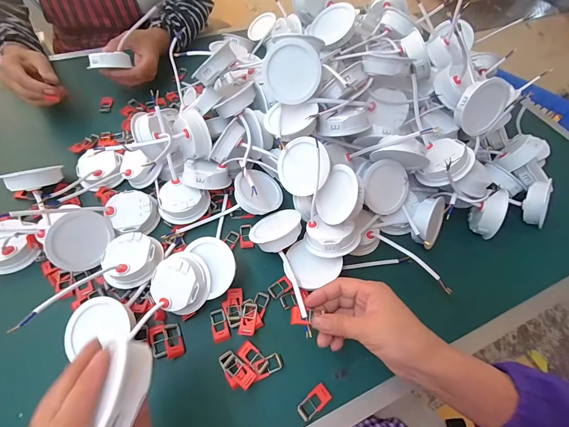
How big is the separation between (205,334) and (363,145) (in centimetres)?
31.6

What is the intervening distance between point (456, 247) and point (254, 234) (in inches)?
11.40

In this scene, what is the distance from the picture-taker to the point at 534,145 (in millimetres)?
436

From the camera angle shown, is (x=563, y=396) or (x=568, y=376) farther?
(x=568, y=376)

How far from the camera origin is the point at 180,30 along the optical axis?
0.614m

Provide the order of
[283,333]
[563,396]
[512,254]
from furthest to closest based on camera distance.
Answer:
[512,254] > [283,333] > [563,396]

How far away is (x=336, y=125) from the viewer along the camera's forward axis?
37.0 cm

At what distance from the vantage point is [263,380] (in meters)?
0.316

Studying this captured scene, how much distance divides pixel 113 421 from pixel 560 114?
5.831ft

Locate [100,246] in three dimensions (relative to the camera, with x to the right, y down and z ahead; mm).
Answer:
(-235, 42, 374)

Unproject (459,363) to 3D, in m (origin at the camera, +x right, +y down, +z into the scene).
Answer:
(0.160, 0.137, 0.267)

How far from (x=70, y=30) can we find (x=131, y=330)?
727 mm

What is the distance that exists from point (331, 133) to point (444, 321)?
0.928 feet

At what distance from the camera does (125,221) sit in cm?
39.4

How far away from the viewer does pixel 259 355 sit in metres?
0.329

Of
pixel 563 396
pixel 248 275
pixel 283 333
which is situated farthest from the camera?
pixel 248 275

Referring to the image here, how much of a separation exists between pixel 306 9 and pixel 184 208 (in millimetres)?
360

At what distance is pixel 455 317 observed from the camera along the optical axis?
0.373 m

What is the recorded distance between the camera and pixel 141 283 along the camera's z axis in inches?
14.09

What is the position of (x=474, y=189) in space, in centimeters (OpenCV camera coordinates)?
(24.8, -3.1, 38.2)

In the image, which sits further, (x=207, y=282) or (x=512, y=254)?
(x=512, y=254)

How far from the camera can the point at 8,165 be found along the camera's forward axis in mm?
476

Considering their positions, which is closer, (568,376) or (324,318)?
(324,318)
